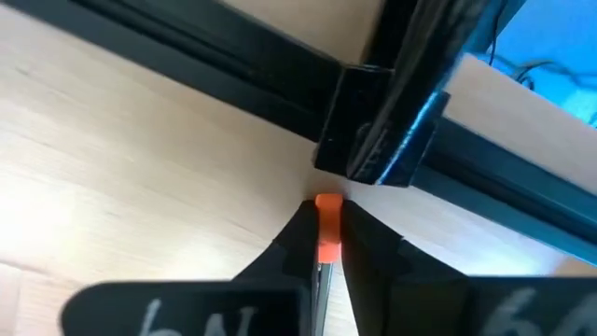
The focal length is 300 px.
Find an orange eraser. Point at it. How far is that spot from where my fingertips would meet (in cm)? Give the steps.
Where the fingertips would meet: pixel (326, 219), depth ≈ 10.9 cm
Orange eraser: pixel (328, 201), depth ≈ 9.9 cm
Forward = object depth − fingertip depth = 9.9 − 10.9 = -1.0 cm
Right of the fingertips ≈ 0.0 cm
Down from the fingertips ≈ -0.8 cm
Total distance = √(forward² + right² + down²) = √((-1.0)² + 0.0² + (-0.8)²) = 1.3 cm
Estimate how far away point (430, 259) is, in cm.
6.6
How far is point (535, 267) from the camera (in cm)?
12.1
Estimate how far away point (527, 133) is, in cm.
9.6
